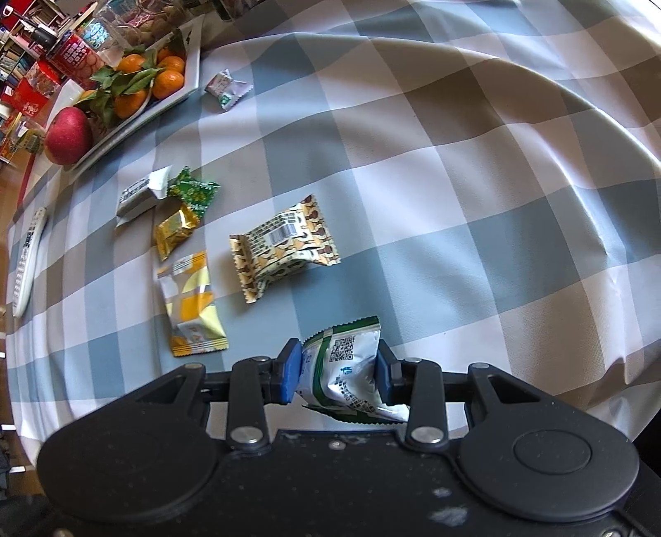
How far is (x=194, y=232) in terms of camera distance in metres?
0.234

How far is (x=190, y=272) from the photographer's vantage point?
211 millimetres

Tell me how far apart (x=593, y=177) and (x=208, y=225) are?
0.312m

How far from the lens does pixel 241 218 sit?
0.227m

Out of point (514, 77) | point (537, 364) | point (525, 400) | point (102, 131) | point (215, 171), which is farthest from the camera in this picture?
point (102, 131)

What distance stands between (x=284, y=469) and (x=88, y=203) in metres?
0.416

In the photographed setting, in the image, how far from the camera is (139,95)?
0.251 m

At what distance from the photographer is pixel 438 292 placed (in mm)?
184

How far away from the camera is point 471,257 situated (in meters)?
0.185

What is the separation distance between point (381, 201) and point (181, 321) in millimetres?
165

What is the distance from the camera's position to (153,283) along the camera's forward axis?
0.761ft

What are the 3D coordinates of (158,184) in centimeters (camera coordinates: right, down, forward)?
(-16.5, -7.9, 23.8)

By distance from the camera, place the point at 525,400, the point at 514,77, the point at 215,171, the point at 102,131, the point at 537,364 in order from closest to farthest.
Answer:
the point at 525,400
the point at 537,364
the point at 514,77
the point at 215,171
the point at 102,131

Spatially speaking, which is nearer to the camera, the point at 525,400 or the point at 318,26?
the point at 525,400

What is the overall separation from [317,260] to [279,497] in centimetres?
15.6

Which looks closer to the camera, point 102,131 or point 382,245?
point 382,245

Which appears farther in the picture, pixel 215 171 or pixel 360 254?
pixel 215 171

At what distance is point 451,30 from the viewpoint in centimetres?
20.9

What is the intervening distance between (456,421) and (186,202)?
0.824 feet

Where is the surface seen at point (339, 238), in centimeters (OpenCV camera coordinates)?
(0.0, -2.2, 20.5)

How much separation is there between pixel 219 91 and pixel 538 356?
35.1cm

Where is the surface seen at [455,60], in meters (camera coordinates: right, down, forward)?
(0.094, -0.172, 0.196)

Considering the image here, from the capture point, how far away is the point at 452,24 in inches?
8.21
